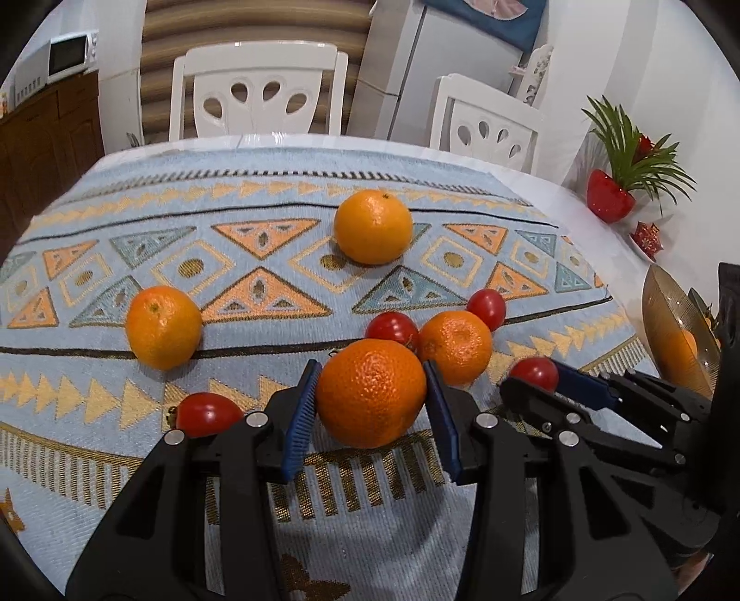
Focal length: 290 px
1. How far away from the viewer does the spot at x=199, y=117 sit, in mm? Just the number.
418
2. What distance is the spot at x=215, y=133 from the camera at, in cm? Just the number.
44.8
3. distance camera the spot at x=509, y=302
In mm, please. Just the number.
214
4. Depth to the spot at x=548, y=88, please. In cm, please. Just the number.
58.2
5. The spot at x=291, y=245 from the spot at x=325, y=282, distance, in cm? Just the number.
4.2
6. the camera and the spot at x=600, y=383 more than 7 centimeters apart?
yes
